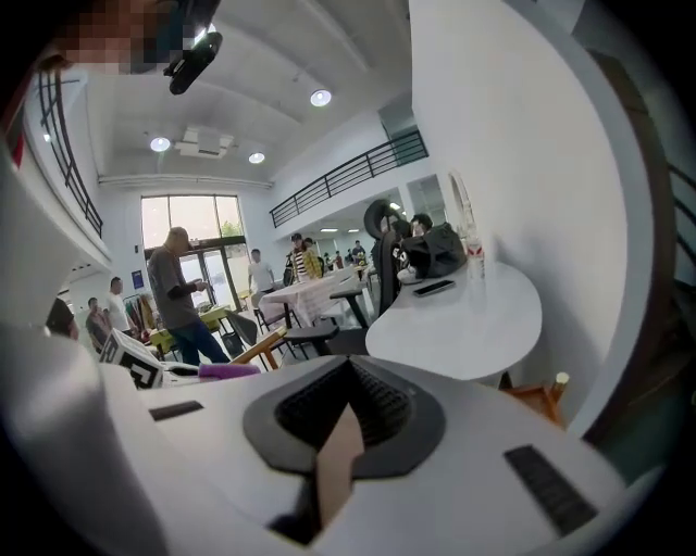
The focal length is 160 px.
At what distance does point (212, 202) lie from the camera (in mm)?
4402

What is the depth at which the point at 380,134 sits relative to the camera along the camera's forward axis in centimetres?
358.1

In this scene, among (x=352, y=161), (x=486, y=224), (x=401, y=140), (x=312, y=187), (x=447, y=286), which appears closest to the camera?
(x=447, y=286)

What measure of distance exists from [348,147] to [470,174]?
435.9cm

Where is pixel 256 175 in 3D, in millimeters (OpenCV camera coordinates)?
(-3547, -3821, 5242)

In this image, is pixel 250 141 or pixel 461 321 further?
pixel 250 141

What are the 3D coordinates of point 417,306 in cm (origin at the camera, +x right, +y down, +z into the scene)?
(21.6, 10.1, 49.2)

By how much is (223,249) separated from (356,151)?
5.170m

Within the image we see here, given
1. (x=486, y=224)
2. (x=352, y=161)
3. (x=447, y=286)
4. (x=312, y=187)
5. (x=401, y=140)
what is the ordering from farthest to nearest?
(x=312, y=187) → (x=352, y=161) → (x=401, y=140) → (x=486, y=224) → (x=447, y=286)

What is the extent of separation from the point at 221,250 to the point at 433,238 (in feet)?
19.930

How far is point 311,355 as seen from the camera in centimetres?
169.3

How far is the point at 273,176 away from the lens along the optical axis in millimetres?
5606

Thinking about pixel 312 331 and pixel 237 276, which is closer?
pixel 312 331

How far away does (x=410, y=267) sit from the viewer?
3.032ft

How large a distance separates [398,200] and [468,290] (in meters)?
4.903

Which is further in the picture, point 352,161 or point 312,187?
point 312,187

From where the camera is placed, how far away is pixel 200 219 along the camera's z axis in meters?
4.079

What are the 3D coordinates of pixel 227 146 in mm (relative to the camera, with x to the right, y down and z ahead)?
(-3414, -3648, 3283)

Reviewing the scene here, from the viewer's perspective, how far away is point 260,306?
1.789m

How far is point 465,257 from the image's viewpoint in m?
0.820

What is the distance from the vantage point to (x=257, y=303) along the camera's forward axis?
2.050 metres

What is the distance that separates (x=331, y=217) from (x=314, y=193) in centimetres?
94.2

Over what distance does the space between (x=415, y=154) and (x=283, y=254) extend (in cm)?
566.0
